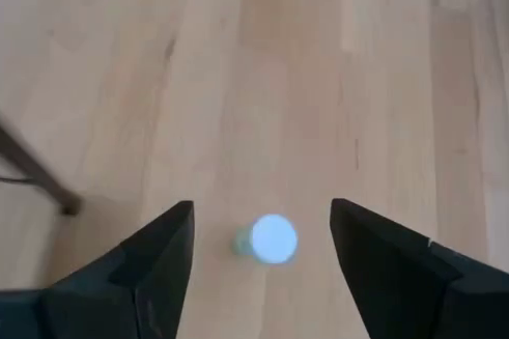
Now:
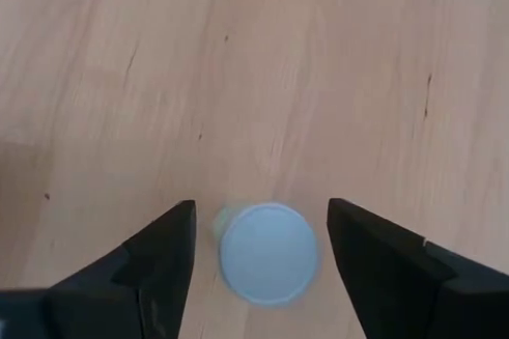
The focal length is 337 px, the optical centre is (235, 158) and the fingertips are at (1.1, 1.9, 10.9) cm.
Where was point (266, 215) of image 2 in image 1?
[270, 221]
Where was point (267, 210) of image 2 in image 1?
[270, 219]
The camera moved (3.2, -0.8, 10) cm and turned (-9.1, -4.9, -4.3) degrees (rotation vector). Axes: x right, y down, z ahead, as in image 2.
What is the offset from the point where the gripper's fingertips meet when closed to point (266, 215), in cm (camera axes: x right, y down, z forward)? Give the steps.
Same point in image 1: (270, 221)
Lens distortion: small
Without the rotation = (270, 221) rotated by (9.1, 4.9, 4.3) degrees = (296, 171)
Parallax in y = 171 - 215 = -44 px
Pixels from centre = 171 - 158 = 13 px
Depth = (focal length · move down - pixels from centre · move ahead) / parallax = (337 · (-0.8) - 13 · 10) / (-44) = (-269.6 - 130) / (-44) = -399.6 / (-44) = 9.1 cm
Right of the camera = (x - centre x) · depth / focal length = (266 - 235) · 9.1 / 337 = 0.8 cm
Down from the camera = (y - centre y) · depth / focal length = (215 - 158) · 9.1 / 337 = 1.5 cm
Offset = (right, down, depth) - fingertips = (0.8, 1.5, 9.1) - (1.1, 1.9, 10.9) = (-0.3, -0.4, -1.8) cm
Would closing now pinch that exact spot? yes
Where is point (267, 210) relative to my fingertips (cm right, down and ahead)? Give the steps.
Same point in image 1: (270, 219)
Lens distortion: small
Without the rotation = (270, 219) rotated by (9.1, 4.9, 4.3) degrees = (296, 169)
Parallax in y = 169 - 210 = -41 px
Pixels from centre = 169 - 158 = 11 px
Depth = (focal length · move down - pixels from centre · move ahead) / parallax = (337 · (-0.8) - 11 · 10) / (-41) = (-269.6 - 110) / (-41) = -379.6 / (-41) = 9.3 cm
Right of the camera = (x - centre x) · depth / focal length = (267 - 235) · 9.3 / 337 = 0.9 cm
Down from the camera = (y - centre y) · depth / focal length = (210 - 158) · 9.3 / 337 = 1.4 cm
Offset = (right, down, depth) - fingertips = (0.9, 1.4, 9.3) - (1.1, 1.9, 10.9) = (-0.2, -0.5, -1.6) cm
Would closing now pinch that exact spot? yes
